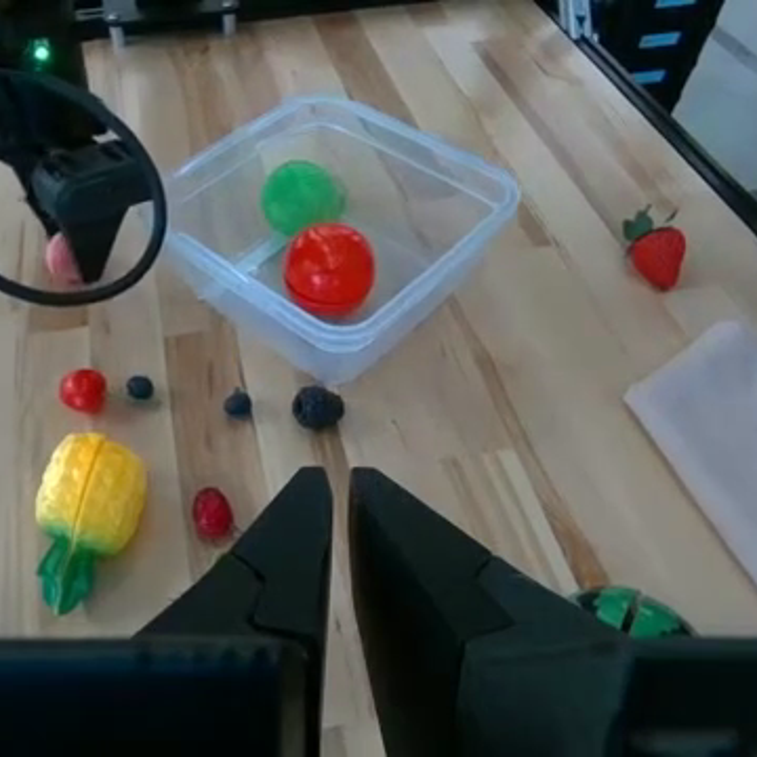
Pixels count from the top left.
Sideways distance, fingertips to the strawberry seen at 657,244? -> Roughly 220 millimetres to the right.
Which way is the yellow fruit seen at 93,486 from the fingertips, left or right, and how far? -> 98 millimetres to the left, approximately.
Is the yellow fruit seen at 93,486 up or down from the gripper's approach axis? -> You'd move down.
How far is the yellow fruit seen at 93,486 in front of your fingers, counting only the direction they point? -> Estimated 175 millimetres.
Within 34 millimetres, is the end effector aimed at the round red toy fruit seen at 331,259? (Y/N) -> Y
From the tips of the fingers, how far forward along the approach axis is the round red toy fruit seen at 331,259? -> 287 millimetres or so.
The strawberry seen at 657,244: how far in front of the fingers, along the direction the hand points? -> 331 millimetres in the pointing direction.
